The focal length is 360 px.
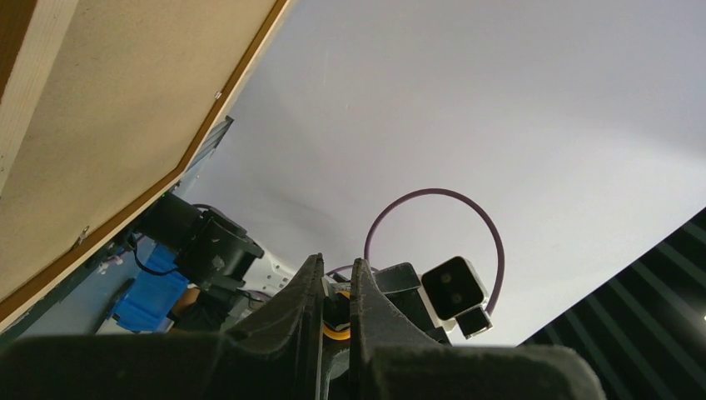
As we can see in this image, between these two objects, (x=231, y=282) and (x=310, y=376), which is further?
(x=231, y=282)

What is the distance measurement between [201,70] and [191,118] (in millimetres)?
82

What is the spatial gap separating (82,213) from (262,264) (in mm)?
267

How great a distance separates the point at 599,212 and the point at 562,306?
0.896 ft

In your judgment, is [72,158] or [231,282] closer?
[72,158]

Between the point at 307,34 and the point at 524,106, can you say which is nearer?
the point at 307,34

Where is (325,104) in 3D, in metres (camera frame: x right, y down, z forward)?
(-0.065, -0.191, 0.694)

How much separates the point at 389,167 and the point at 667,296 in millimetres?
2214

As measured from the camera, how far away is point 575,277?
0.873 meters

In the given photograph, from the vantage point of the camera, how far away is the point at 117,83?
0.178 m

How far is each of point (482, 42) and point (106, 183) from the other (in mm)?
630

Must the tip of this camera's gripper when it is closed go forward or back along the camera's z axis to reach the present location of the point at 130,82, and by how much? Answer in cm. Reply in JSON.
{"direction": "forward", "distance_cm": 4.1}

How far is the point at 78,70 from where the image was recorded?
0.474 ft

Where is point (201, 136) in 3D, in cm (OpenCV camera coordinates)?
(-18.8, -8.0, 42.8)

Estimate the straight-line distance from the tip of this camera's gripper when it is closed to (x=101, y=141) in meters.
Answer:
0.158

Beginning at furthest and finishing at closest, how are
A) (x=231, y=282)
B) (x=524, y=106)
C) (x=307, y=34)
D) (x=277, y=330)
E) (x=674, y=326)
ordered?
(x=674, y=326) > (x=524, y=106) > (x=307, y=34) > (x=231, y=282) > (x=277, y=330)

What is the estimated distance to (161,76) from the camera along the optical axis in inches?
8.61

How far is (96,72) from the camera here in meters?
0.156

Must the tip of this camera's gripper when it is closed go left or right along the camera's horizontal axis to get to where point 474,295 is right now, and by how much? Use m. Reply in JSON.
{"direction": "right", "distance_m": 0.100}

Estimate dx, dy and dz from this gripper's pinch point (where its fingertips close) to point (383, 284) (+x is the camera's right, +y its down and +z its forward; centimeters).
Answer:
(2.6, 3.4, 10.6)

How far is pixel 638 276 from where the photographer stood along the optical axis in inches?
86.48

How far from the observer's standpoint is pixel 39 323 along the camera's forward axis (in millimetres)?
362

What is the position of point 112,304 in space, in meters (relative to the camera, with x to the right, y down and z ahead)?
(-0.518, 0.213, 0.746)

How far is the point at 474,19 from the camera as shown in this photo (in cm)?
63.0

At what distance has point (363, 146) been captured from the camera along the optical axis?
2.400ft

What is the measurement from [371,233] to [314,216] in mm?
136

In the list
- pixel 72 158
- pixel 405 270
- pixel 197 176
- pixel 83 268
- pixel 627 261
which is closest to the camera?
pixel 72 158
